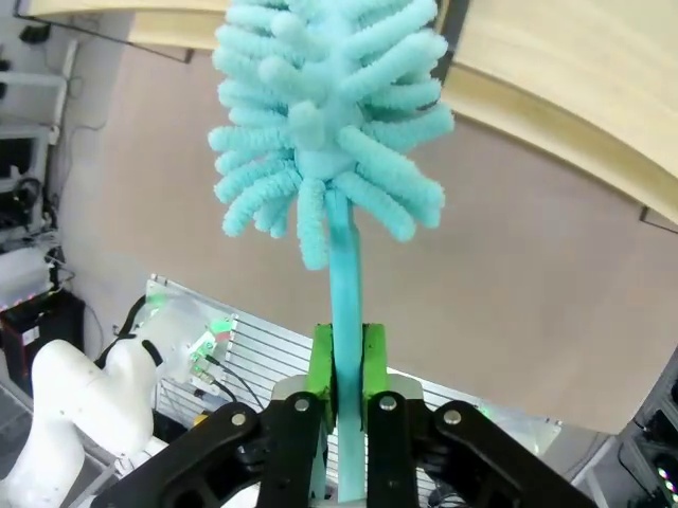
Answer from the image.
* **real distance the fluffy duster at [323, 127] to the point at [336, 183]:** 0.6in.
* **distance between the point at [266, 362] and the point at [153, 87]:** 24.7in.
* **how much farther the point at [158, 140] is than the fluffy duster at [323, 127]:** 20.3in.
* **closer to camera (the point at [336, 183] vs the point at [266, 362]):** The point at [336, 183].
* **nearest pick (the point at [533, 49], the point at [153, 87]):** The point at [533, 49].
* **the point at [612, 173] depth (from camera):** 13.7in.
